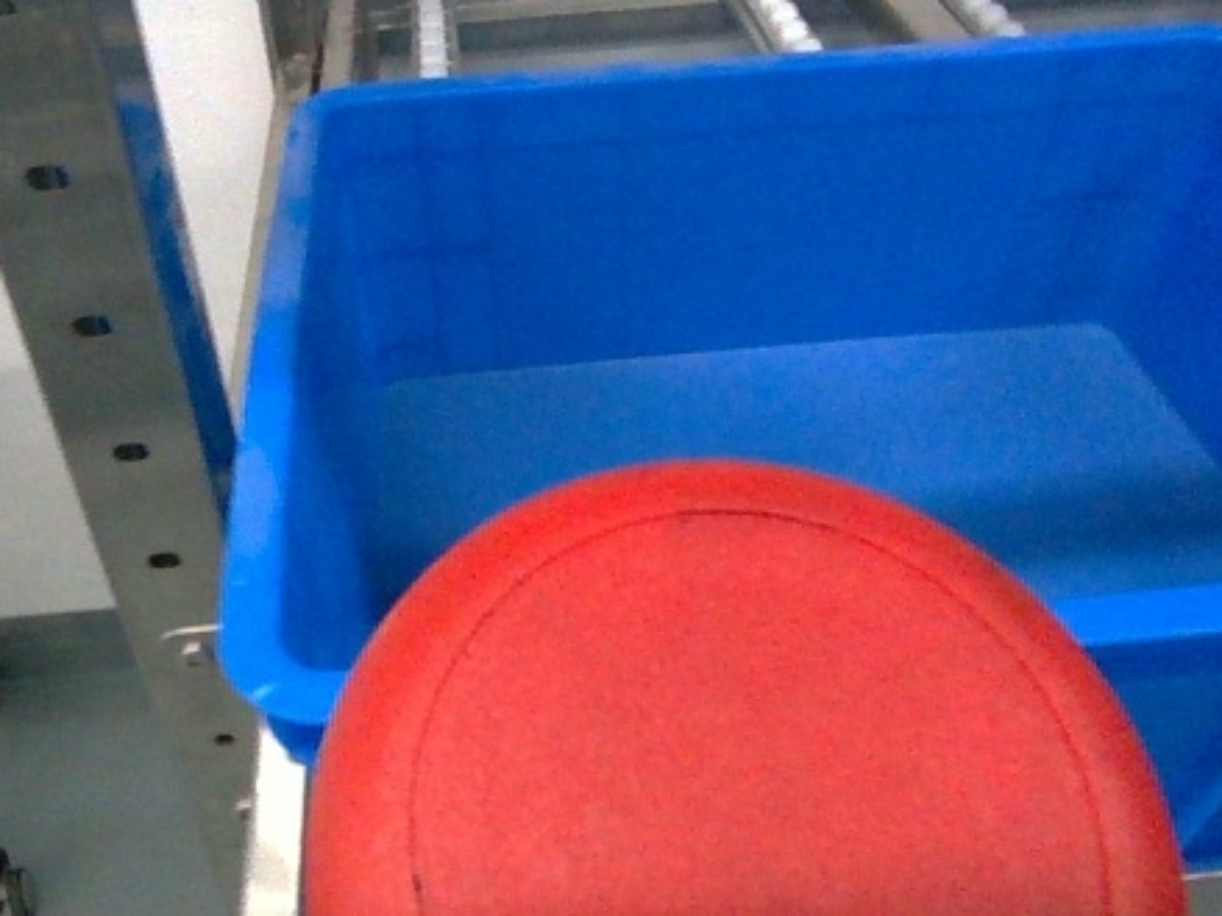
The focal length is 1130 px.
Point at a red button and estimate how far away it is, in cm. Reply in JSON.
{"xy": [736, 831], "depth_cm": 6.7}
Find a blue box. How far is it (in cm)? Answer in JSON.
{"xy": [1050, 293], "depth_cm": 58.0}
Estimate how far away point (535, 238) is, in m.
0.53
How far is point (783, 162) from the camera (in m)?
0.51
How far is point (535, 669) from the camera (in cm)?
7.3
